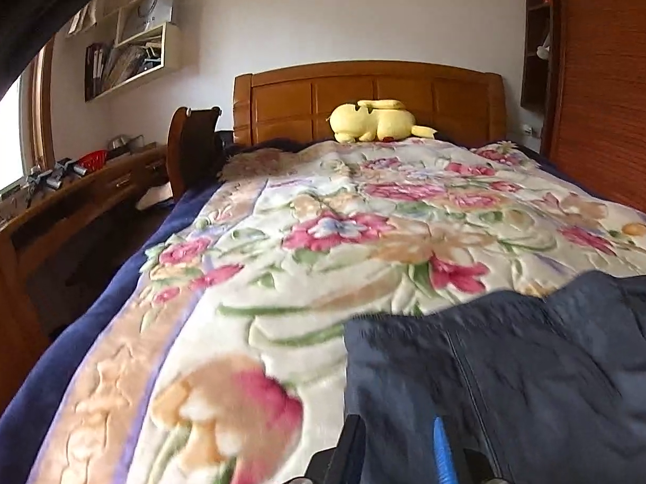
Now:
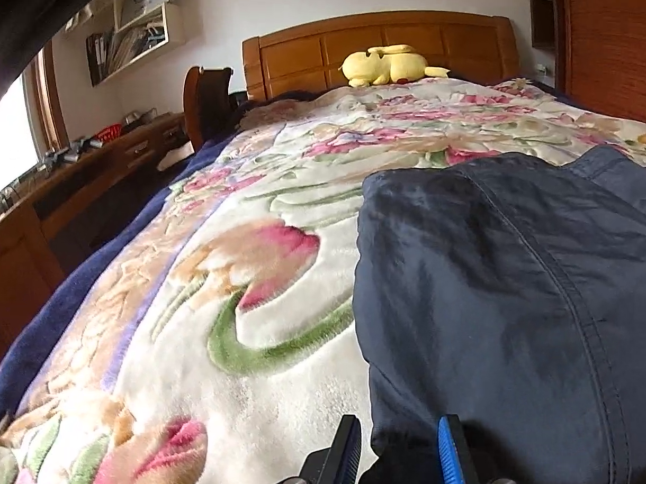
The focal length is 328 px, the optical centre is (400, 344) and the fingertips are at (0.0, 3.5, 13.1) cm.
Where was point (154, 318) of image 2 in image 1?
[144, 467]
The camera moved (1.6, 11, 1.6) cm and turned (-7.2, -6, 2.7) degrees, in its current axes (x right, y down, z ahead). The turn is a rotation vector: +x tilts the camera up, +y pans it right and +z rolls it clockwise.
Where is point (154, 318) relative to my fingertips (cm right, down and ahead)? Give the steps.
Same point in image 1: (144, 467)
Lens distortion: too large to triangulate
Estimated depth ≈ 21.6 cm
Right of the camera ≈ -20.5 cm
Down from the camera ≈ -2.2 cm
From the fingertips = (right, down, depth) - fingertips = (-20.5, -2.2, 21.6) - (0.0, 3.5, 13.1) = (-20.5, -5.7, 8.5) cm
Would closing now pinch that exact spot? no
